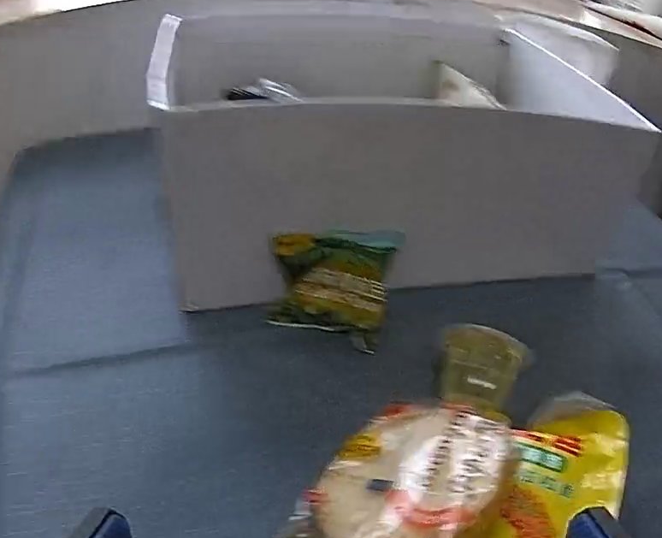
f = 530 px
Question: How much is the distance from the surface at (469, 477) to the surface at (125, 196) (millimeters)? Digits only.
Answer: 324

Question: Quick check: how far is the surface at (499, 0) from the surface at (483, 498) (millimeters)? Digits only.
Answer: 566

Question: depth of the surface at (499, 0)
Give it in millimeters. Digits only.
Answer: 538

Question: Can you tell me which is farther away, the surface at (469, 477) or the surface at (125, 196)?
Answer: surface at (125, 196)

